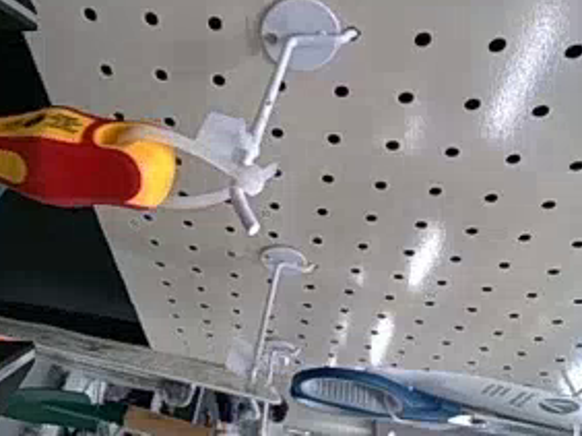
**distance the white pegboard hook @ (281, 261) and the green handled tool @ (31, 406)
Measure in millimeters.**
256 mm.

